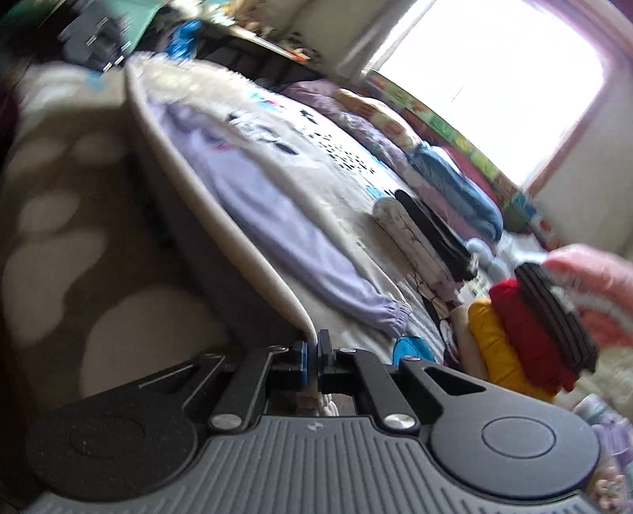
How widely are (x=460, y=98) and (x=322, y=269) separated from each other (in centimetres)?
182.6

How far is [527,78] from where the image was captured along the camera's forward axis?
1219 millimetres

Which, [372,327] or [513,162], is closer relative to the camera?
[372,327]

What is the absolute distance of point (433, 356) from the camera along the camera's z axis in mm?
365

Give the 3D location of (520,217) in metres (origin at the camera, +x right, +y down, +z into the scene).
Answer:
(1.205, -0.290, 1.399)

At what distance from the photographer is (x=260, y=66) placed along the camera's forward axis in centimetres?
202.9

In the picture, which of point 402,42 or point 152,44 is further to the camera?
point 402,42

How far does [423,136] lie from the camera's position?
1585 mm

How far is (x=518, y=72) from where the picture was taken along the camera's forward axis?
1238 mm

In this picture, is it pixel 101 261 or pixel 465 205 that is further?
pixel 465 205

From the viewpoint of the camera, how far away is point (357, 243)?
0.47 meters

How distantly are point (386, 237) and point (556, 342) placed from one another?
0.37m

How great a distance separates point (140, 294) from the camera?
0.20 meters

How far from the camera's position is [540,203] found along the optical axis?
1339mm

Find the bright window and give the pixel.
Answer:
(487,83)

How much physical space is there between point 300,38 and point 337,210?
7.122ft

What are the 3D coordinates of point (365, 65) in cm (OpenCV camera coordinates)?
(33.7, -130.7, 157.2)

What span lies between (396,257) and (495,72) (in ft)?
5.87
